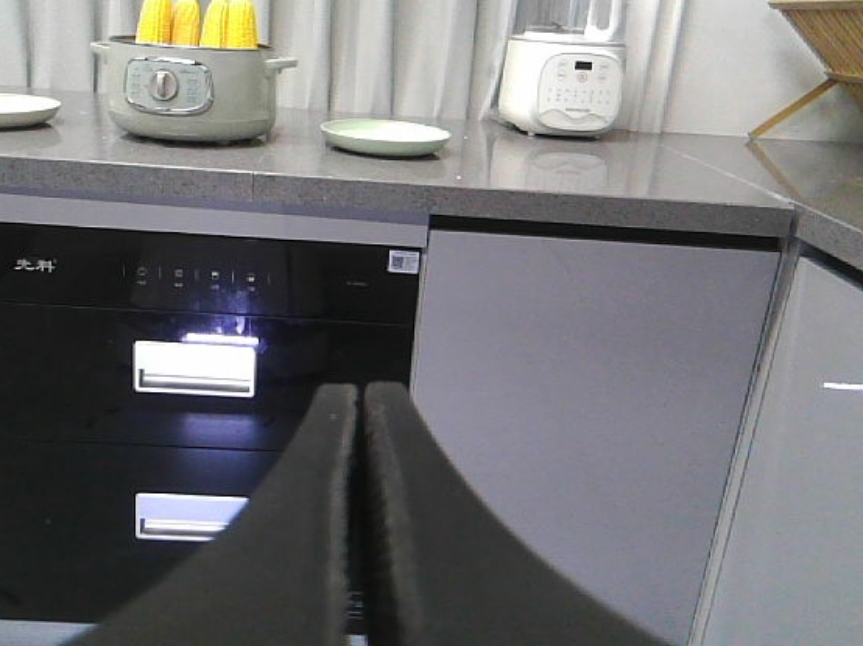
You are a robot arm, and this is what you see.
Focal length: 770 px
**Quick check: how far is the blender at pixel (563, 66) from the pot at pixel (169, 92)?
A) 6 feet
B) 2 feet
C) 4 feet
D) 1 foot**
B

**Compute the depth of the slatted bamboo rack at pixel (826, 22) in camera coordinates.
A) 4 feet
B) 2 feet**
A

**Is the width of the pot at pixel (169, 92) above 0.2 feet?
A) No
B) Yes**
B

